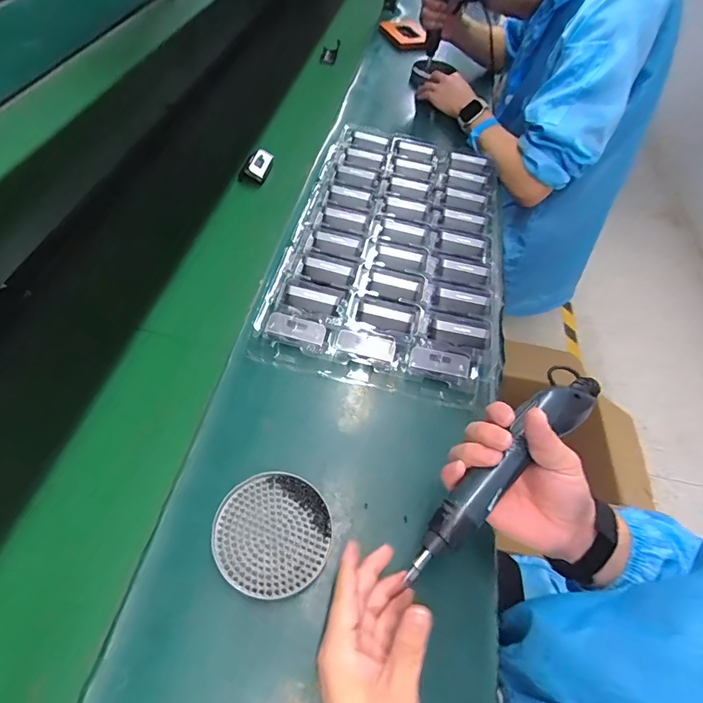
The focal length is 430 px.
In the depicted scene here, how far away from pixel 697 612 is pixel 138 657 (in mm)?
411

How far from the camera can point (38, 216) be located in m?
1.17

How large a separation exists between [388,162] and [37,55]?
3.768 ft

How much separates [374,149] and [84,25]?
1.16m

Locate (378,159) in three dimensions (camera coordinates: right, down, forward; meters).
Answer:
(0.047, -0.340, 0.774)

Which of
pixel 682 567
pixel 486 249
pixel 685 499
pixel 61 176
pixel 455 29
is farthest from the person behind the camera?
pixel 685 499

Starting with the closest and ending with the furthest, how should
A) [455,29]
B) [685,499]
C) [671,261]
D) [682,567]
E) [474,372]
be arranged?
1. [682,567]
2. [474,372]
3. [455,29]
4. [685,499]
5. [671,261]

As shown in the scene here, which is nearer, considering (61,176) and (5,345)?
(5,345)

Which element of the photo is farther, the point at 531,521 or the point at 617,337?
the point at 617,337

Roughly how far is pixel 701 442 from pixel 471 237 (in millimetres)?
1226

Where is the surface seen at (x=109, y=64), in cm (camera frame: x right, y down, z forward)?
(-70.7, -83.5, 123.9)

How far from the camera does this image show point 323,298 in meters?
0.55

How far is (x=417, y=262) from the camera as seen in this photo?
24.53 inches

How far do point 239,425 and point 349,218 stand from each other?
34.8cm

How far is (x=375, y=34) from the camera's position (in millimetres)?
1194

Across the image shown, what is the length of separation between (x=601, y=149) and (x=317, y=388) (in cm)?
63.0

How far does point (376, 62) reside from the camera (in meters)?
1.10

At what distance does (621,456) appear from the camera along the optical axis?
110.1cm

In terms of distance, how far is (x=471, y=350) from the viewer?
0.55m

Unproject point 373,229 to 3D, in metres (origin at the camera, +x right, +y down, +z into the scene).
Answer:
(0.035, -0.195, 0.695)

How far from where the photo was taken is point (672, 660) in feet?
0.81

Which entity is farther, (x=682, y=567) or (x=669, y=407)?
(x=669, y=407)

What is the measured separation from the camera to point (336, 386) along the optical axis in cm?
54.3
